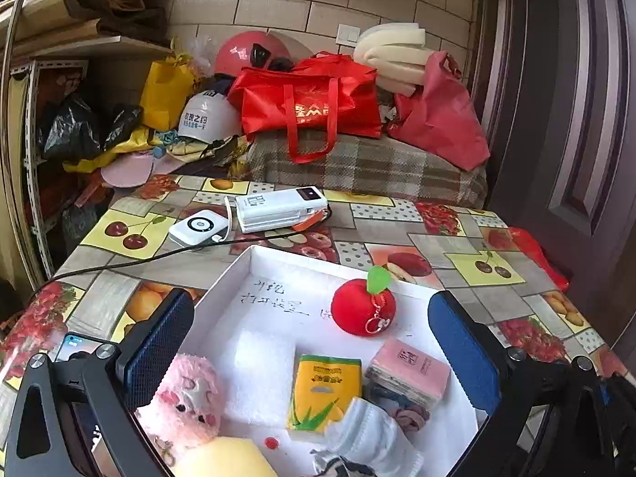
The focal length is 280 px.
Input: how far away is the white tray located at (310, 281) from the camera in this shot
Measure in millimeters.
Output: 342 millimeters
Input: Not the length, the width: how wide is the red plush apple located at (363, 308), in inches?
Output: 2.6 inches
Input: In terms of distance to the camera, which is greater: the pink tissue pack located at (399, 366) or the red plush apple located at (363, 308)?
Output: the red plush apple
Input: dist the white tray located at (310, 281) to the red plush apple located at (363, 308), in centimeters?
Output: 9.0 centimeters
